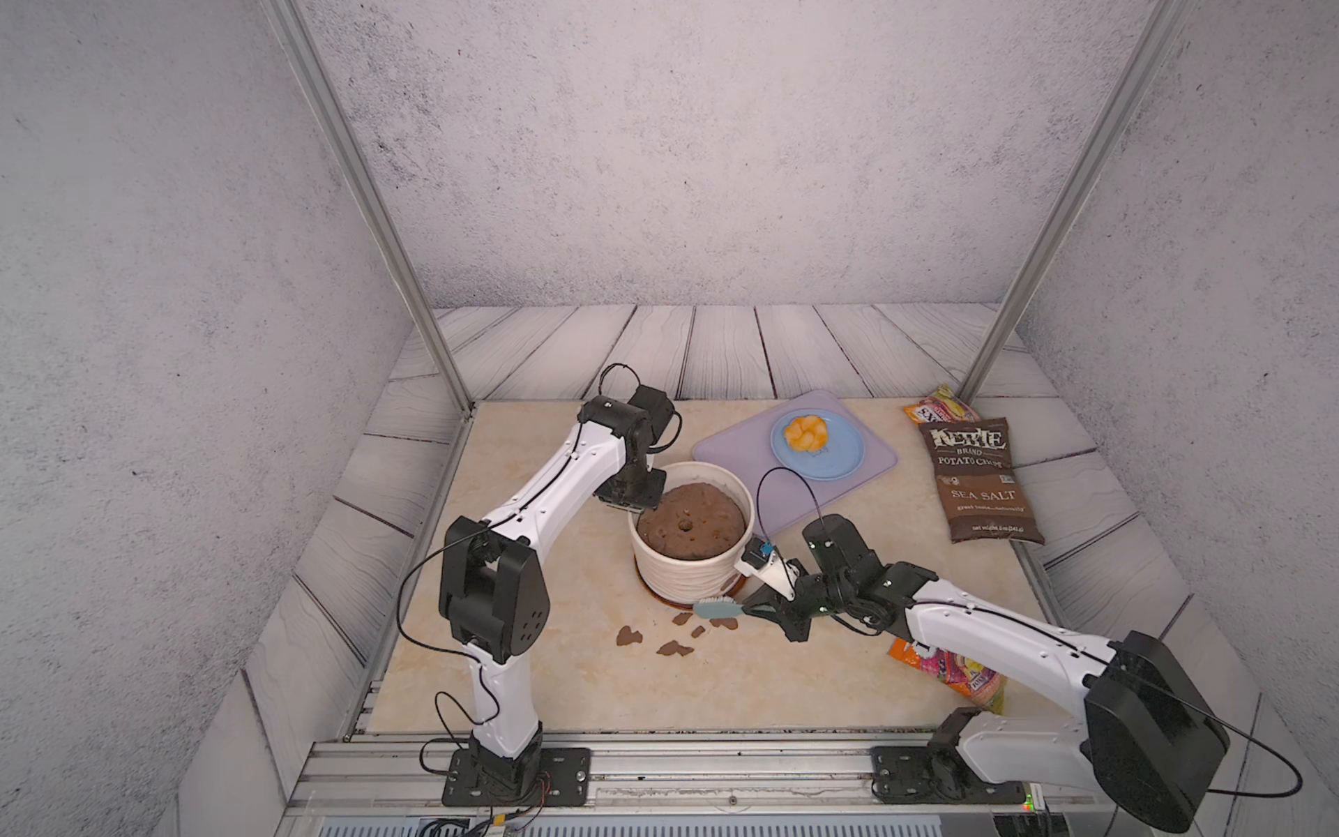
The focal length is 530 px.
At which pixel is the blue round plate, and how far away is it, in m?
(842, 455), 1.126 m
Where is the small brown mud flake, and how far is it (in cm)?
(671, 646), 87.3 cm
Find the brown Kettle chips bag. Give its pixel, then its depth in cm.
(970, 459), 107.3 cm
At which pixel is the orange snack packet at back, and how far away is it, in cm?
(941, 405), 118.0 cm
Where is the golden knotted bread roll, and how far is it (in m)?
(806, 434), 1.123 m
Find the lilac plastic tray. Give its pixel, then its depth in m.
(875, 457), 1.119 m
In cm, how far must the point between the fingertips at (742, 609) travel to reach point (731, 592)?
10.5
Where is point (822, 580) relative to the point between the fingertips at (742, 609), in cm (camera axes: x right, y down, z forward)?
10.0, -6.5, -8.3
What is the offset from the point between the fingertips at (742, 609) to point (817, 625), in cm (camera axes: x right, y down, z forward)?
13.8, 5.8, 9.6
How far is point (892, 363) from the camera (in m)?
1.196
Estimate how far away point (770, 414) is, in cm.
120.5
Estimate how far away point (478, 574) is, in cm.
53.9
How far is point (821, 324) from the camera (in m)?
1.114
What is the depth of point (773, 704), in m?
0.818
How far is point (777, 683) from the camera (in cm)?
83.5
